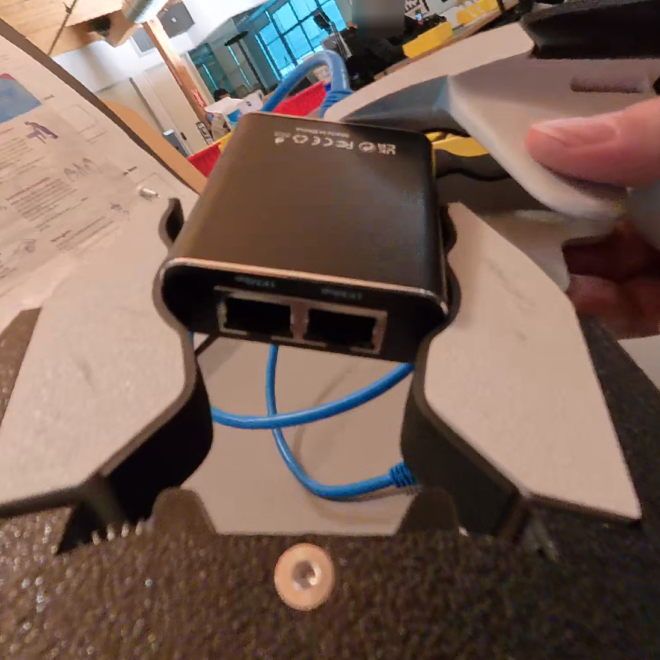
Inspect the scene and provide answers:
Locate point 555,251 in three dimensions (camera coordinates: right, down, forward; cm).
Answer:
(6.7, -2.5, 14.5)

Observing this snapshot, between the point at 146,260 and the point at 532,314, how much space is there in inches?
2.99

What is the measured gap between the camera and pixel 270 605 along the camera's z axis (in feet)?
0.17

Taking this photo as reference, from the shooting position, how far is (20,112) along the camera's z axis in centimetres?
46.4

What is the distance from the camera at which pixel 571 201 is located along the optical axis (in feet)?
0.35

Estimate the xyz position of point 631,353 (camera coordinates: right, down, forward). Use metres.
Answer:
(0.149, 0.007, 0.253)

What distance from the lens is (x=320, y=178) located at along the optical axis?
104mm

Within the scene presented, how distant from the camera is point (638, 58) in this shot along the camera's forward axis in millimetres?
120

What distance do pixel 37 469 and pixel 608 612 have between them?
0.07 metres

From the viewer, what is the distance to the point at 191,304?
0.09 meters

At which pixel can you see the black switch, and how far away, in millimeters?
(313, 217), 96 millimeters

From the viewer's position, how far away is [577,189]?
106 mm

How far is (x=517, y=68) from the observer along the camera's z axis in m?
0.11

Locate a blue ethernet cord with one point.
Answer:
[294,424]
